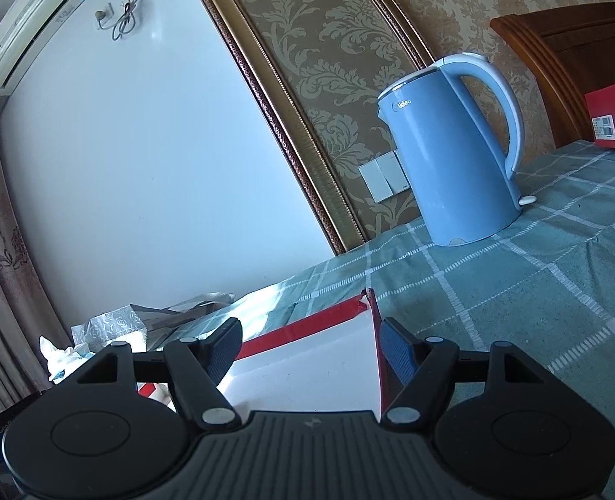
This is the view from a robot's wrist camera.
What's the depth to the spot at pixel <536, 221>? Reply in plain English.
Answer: Looks like 30.5 cm.
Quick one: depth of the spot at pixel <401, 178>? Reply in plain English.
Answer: Looks like 65.2 cm.
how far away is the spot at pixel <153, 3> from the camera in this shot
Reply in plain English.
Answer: About 70.7 cm from the camera.
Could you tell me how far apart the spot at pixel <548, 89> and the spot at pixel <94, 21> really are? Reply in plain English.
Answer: Best guess: 146.5 cm.
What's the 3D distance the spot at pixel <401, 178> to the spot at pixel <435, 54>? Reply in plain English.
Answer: Best guess: 33.9 cm.
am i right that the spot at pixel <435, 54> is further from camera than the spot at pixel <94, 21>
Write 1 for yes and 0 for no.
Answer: 0
